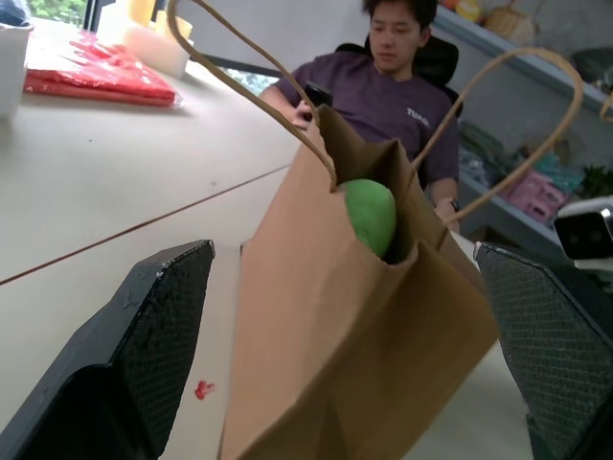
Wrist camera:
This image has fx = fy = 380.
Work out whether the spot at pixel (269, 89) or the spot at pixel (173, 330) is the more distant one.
The spot at pixel (269, 89)
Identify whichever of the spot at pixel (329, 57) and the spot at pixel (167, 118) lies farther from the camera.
The spot at pixel (329, 57)
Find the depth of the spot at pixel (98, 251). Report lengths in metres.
0.273 m
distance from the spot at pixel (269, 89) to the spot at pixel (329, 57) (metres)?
0.227 m
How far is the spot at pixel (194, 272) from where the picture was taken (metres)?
0.089 m
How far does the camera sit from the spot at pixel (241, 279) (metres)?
0.313 m
